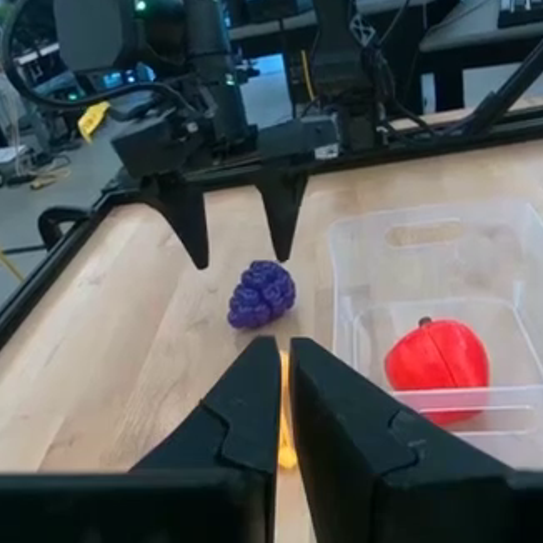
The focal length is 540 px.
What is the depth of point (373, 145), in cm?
70.5
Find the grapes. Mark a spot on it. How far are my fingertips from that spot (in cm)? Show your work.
Where the fingertips would meet: at (287, 365), depth ≈ 11.0 cm
Grapes: at (260, 293), depth ≈ 43.4 cm
Ahead = object depth − fingertip depth = 43.4 − 11.0 = 32.4 cm
Right of the fingertips ≈ 0.8 cm
Down from the fingertips ≈ -0.1 cm
Straight-line distance = √(ahead² + right² + down²) = √(32.4² + 0.8² + (-0.1)²) = 32.4 cm
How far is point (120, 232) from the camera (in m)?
0.697
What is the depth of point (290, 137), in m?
0.345
